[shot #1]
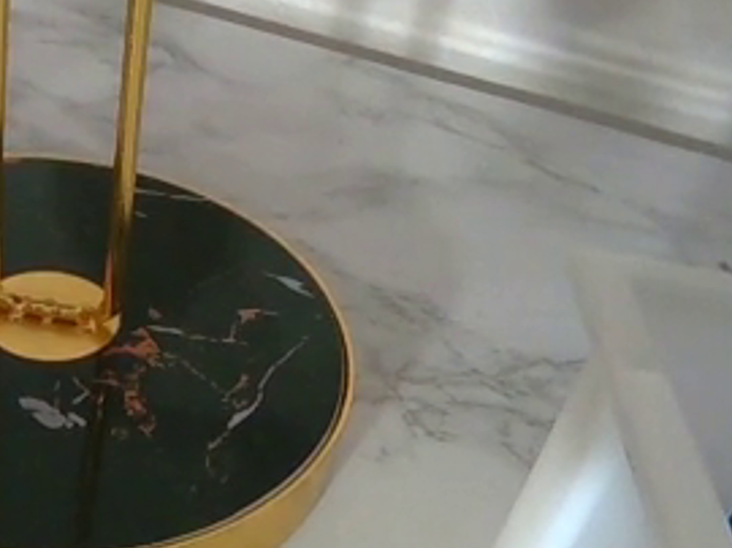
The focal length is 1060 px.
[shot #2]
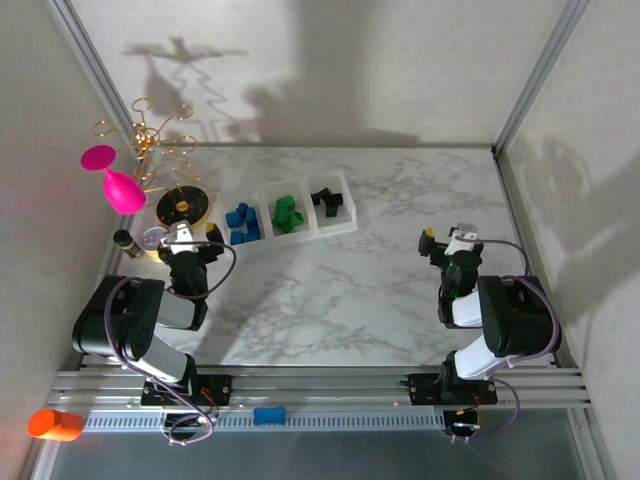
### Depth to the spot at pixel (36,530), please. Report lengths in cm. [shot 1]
20.4

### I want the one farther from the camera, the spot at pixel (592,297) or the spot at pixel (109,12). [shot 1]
spot at pixel (109,12)

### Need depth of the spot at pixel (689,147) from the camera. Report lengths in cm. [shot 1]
50.0

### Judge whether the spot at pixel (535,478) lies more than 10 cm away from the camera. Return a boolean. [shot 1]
true

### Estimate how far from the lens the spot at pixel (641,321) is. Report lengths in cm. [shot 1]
20.9

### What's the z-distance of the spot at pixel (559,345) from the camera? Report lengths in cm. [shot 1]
33.6

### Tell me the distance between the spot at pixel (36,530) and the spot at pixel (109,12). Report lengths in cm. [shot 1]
31.1

